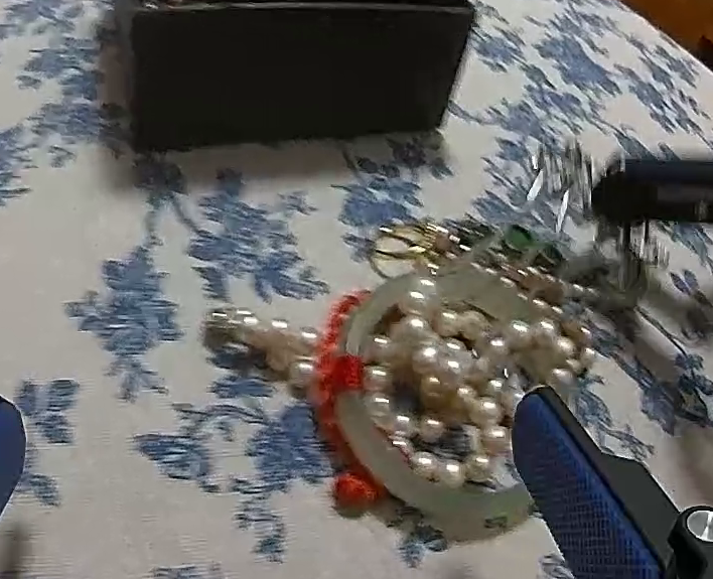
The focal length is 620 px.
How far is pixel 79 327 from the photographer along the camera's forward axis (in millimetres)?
157

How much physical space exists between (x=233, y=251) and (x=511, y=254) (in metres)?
0.091

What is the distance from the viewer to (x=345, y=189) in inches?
8.59

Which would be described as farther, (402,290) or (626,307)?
(626,307)

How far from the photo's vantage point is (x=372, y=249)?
201 millimetres

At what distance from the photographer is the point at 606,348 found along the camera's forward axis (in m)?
0.195

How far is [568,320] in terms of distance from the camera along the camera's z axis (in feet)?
0.596

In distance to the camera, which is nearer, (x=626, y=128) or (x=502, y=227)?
(x=502, y=227)

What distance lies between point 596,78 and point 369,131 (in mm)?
178

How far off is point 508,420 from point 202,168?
0.433 feet

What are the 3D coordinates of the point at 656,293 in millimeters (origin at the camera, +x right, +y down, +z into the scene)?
(115, 4, 218)

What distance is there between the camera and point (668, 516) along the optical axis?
3.15 inches

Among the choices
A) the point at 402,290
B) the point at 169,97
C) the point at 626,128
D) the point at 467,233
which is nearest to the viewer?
the point at 402,290

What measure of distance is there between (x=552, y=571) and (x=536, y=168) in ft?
0.548

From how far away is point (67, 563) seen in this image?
0.385 feet

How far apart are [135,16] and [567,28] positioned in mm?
314

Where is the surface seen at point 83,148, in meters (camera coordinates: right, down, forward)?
(-0.098, -0.050, 0.204)

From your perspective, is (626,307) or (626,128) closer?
(626,307)

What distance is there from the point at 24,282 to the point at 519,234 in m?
0.163

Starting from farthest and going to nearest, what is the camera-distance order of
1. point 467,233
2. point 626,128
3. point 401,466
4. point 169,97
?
point 626,128 > point 467,233 > point 169,97 > point 401,466

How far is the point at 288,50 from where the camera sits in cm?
19.6

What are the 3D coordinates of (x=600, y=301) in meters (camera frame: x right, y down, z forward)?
(0.087, 0.006, 0.209)

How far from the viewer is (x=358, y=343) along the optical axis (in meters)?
0.154
